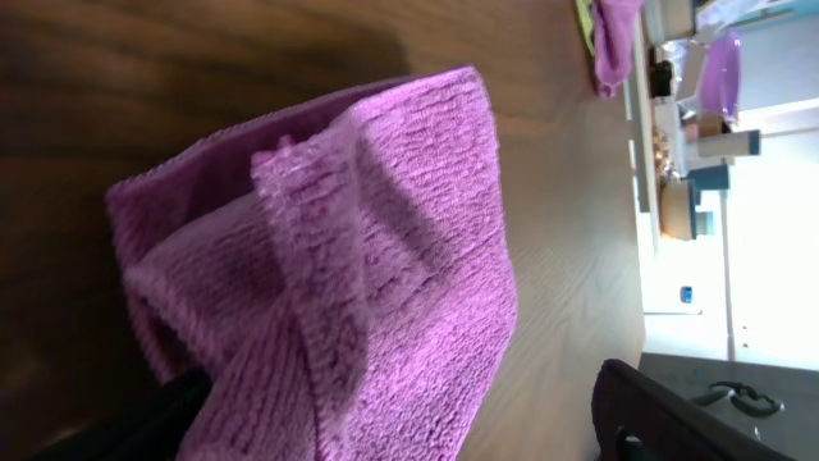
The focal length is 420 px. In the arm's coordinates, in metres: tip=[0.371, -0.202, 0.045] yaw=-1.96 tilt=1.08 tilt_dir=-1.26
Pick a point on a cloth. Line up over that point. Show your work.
Cloth: at (320, 281)
Going straight down, the gripper lands at: (255, 354)
Offset right in the image: about -0.022 m (measured parallel to the ground, though from here the point appears right of the landing spot)
Offset up in the image: about 0.021 m
Image right, in the arm's axes = (cos(yaw), sin(yaw)) = (cos(-1.96), sin(-1.96)) = (-0.379, -0.925)
Image up, in the arm's axes = (-sin(yaw), cos(yaw)) = (0.925, -0.379)
Move = offset right * image right + offset up * image up = -0.022 * (-0.379, -0.925) + 0.021 * (0.925, -0.379) = (0.028, 0.012) m
Target = tip + move = (0.371, -0.202) + (0.028, 0.012) = (0.399, -0.190) m
Length of the move = sqrt(0.028^2 + 0.012^2) = 0.030 m
Lined up to begin with (within 0.02 m)? 0.030 >= 0.02, so no
